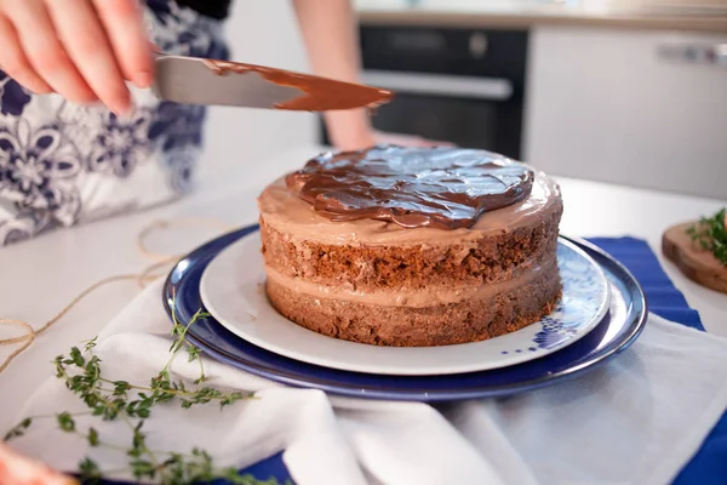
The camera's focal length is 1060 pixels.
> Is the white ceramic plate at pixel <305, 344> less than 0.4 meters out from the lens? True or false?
false
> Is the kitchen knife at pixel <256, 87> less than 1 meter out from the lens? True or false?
true
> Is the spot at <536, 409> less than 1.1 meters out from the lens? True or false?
true
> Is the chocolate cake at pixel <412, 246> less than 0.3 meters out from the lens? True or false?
false
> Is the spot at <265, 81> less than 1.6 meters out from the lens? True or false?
true
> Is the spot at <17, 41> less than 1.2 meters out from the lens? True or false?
true
